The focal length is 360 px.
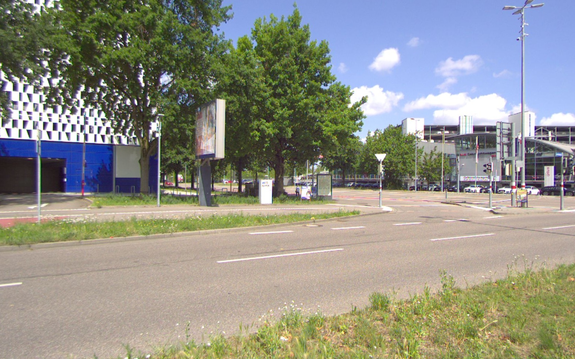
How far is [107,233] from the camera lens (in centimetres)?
936

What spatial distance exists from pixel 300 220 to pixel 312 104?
1557 cm

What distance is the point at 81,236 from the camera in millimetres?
8921

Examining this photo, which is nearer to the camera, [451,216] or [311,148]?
[451,216]

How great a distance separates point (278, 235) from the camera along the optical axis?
9.80 meters

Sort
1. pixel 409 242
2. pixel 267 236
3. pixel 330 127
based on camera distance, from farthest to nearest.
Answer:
1. pixel 330 127
2. pixel 267 236
3. pixel 409 242

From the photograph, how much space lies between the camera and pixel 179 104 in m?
23.3

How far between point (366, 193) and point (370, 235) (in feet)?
121

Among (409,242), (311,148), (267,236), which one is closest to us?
(409,242)

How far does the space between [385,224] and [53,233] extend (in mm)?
10163

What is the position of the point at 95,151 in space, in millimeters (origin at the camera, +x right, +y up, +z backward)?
(-18284, 2592, -34297)

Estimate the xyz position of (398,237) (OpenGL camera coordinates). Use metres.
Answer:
(3.04, -1.51, -9.78)

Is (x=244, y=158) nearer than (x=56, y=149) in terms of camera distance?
No

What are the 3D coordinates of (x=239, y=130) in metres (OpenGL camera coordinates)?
(-3.63, 3.54, -26.97)

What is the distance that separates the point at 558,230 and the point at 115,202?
18.5m

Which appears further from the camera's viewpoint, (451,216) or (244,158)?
(244,158)

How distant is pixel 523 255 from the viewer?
717 cm

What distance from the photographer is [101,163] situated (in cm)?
3457

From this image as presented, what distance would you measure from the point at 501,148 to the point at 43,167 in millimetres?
44974

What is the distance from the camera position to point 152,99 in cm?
2164

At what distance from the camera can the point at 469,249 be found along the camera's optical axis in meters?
7.88

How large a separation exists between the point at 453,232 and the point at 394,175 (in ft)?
210

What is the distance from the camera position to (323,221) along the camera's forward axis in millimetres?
13980
